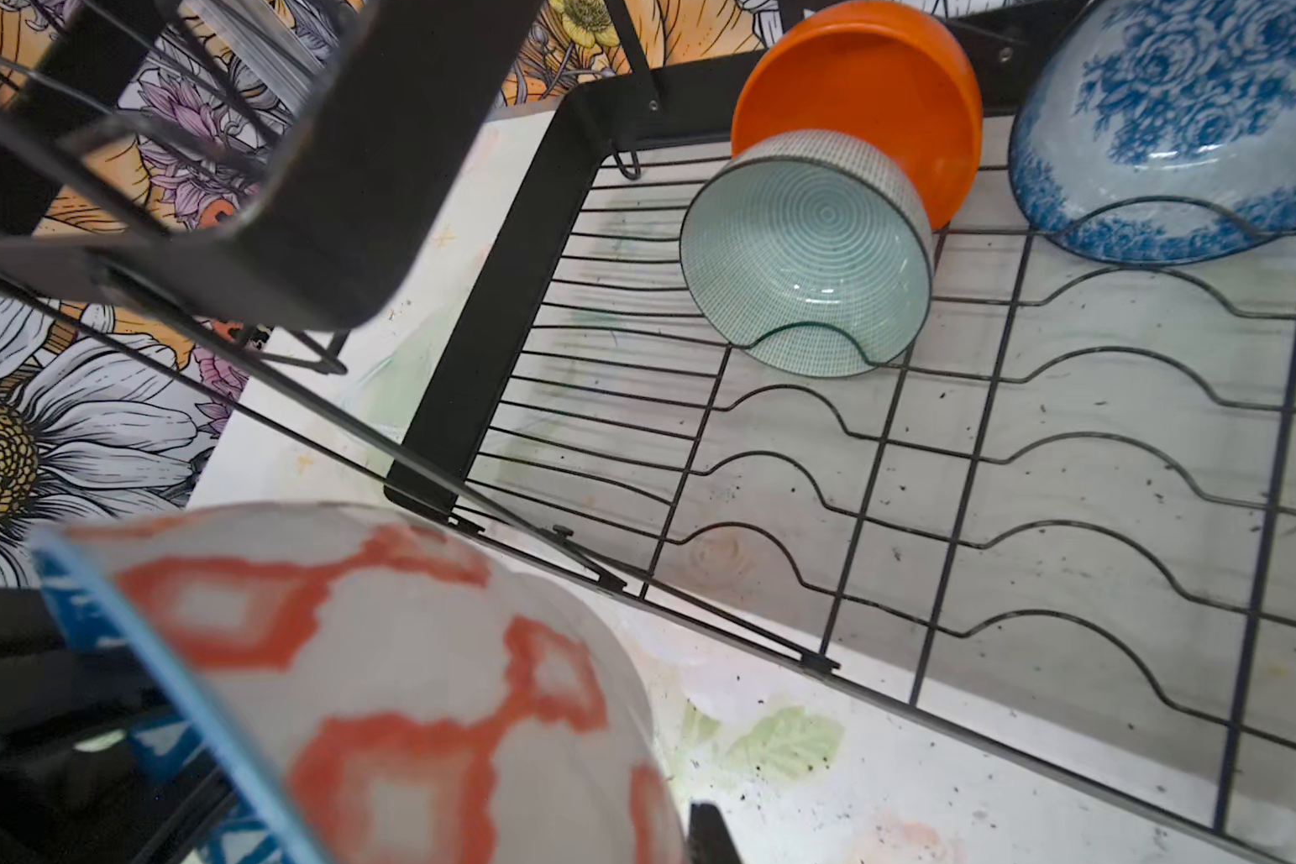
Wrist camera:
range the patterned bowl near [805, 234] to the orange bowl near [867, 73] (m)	0.060
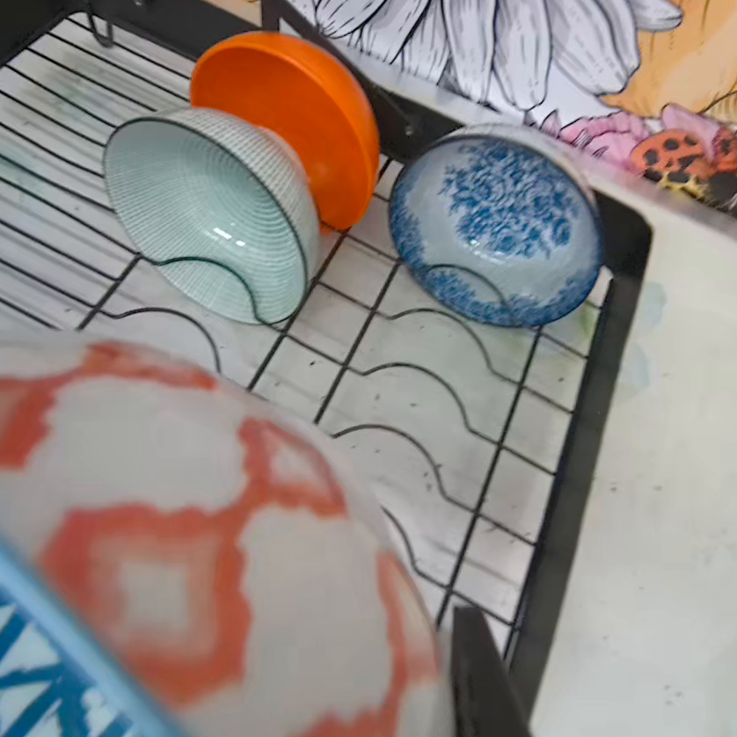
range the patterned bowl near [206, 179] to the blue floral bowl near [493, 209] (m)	0.164
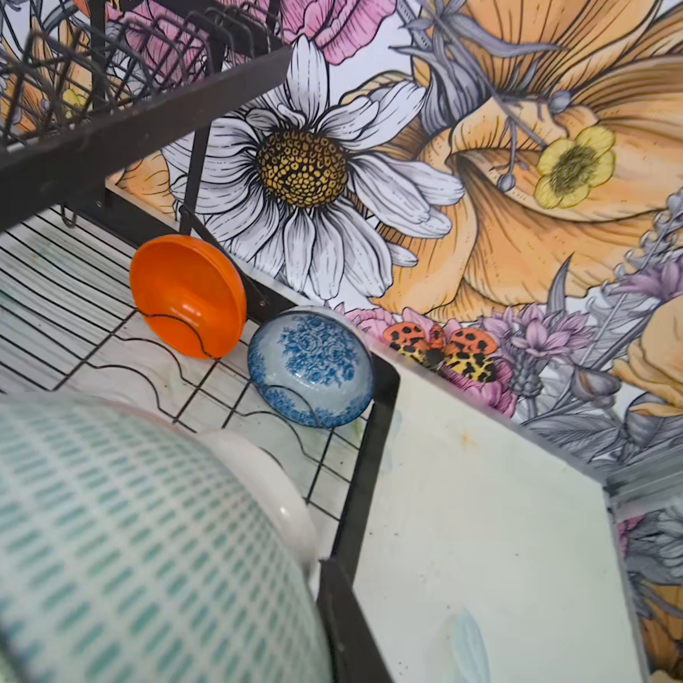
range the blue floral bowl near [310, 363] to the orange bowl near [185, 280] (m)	0.143
